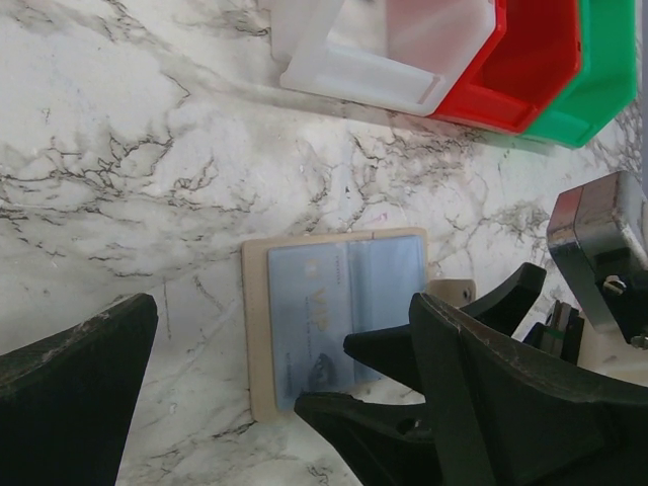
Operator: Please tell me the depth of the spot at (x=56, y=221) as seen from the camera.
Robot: 18.7 cm
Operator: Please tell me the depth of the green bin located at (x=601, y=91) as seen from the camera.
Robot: 41.8 cm
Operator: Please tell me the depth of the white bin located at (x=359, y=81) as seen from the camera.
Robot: 25.2 cm
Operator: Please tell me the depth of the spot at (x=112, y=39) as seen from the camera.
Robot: 20.3 cm
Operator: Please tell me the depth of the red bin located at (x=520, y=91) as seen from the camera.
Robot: 36.2 cm
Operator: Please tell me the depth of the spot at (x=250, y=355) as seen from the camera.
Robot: 24.6 cm
